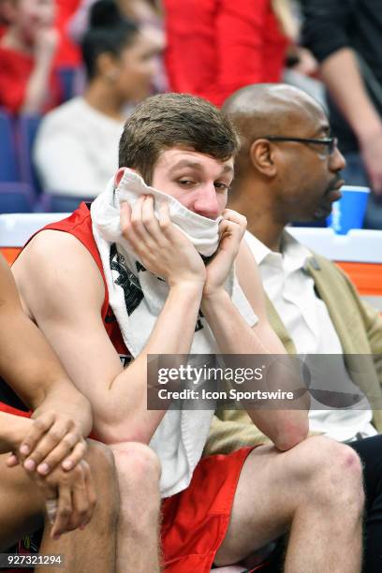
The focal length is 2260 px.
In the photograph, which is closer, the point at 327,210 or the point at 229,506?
the point at 229,506

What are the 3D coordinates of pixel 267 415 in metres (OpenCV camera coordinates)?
(0.18, 0.30, 5.32)

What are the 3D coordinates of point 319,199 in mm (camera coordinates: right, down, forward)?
(411, -276, 7211)

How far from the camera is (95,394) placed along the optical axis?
487 cm

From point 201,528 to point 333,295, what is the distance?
1759 millimetres

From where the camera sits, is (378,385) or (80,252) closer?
(80,252)

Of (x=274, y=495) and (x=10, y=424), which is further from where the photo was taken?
(x=274, y=495)

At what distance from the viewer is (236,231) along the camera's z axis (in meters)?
5.49

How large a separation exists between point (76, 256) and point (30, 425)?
2.62 ft

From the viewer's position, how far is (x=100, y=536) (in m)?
4.55

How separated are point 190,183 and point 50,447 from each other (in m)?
1.15

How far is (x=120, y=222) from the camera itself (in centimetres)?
522

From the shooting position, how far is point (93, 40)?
1125 centimetres

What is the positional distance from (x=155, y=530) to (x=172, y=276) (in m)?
0.67

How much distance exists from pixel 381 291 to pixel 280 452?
2272 millimetres

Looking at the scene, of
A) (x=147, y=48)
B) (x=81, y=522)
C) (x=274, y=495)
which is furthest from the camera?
(x=147, y=48)

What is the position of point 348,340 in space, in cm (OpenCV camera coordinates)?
(48, 16, 687)

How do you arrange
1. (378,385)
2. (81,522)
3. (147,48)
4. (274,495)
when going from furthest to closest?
(147,48)
(378,385)
(274,495)
(81,522)

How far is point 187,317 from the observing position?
502 centimetres

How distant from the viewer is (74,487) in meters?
4.41

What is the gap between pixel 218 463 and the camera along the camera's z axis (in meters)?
5.62

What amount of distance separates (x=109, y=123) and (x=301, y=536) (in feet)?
19.4

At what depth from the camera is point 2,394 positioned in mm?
5027
